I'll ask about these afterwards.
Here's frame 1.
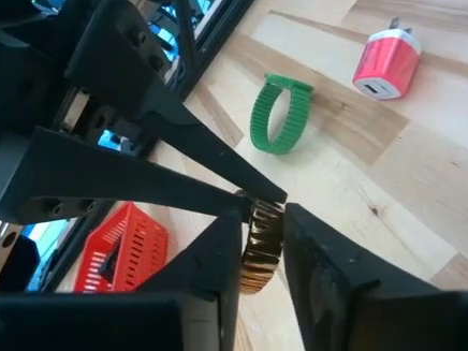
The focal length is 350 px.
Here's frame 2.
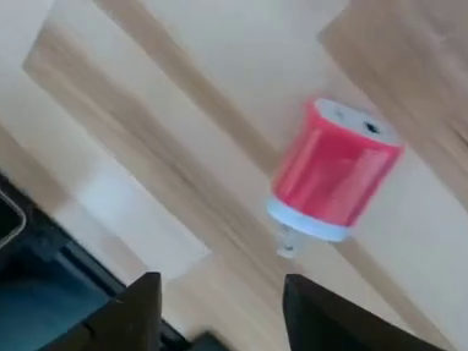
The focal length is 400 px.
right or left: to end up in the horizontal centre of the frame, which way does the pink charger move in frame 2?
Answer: left
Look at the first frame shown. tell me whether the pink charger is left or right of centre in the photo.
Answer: right
